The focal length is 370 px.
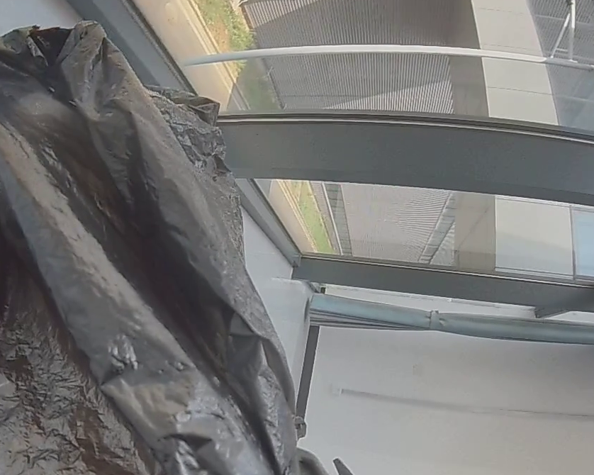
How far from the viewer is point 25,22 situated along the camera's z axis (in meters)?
0.449

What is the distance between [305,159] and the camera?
0.951 metres

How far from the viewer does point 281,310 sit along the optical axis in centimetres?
226.0

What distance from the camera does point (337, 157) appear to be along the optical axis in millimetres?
938

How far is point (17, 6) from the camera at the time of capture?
427mm
